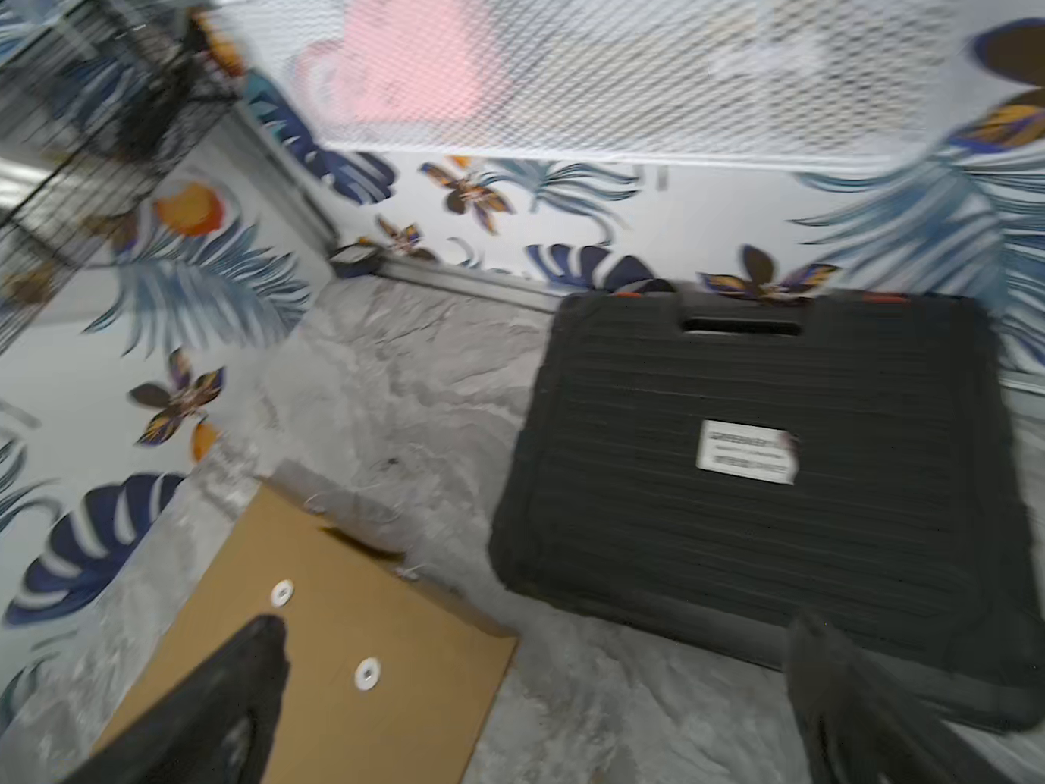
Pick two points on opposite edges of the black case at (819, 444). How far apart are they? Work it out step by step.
Actual size ≈ 28.8 cm
Edge pixels: (757, 662), (862, 295)
Size in pixels = √((862 - 757)² + (662 - 295)²) = 382 px
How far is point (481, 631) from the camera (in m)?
0.464
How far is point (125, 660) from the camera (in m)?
0.574
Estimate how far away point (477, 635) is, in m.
0.465
